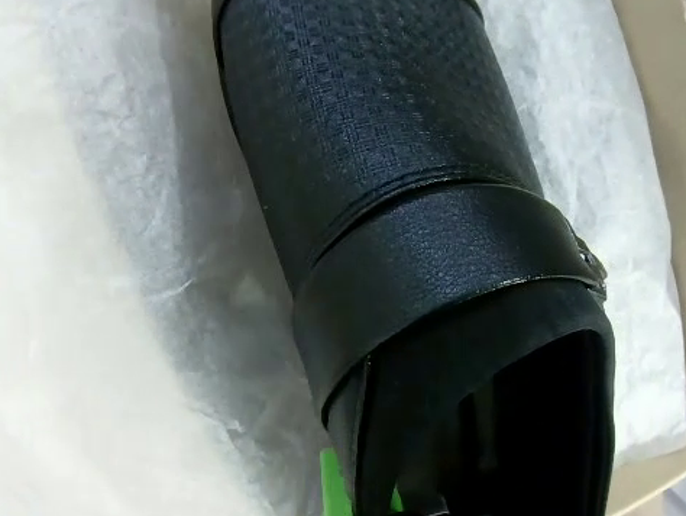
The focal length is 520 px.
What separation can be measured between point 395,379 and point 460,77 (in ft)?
0.22

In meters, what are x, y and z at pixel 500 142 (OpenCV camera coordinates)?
(0.034, -0.026, 0.110)

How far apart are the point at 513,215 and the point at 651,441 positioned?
0.593 feet

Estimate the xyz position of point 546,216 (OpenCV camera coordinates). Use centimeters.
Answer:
(4.1, -0.9, 10.0)

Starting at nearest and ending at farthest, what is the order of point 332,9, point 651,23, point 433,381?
point 433,381, point 332,9, point 651,23

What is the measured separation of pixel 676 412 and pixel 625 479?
4.0 cm

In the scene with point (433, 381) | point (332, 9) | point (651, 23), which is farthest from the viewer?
point (651, 23)

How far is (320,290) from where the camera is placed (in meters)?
0.10

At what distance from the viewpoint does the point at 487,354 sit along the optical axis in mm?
87

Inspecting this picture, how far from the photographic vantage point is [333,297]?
100 millimetres

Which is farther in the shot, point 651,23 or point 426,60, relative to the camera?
point 651,23

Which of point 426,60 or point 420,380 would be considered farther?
point 426,60

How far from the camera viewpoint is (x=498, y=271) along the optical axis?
90 mm

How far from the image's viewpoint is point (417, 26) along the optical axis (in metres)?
0.11

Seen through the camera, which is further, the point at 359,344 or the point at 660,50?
the point at 660,50

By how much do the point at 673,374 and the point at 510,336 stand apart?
0.573ft

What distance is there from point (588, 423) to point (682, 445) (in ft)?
0.49

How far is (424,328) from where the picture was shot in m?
0.09

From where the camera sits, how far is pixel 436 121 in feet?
0.34

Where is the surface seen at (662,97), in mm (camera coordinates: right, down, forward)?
(129, -68, 179)

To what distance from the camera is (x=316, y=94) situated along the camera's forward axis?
0.11 meters

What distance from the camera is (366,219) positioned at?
10.0cm
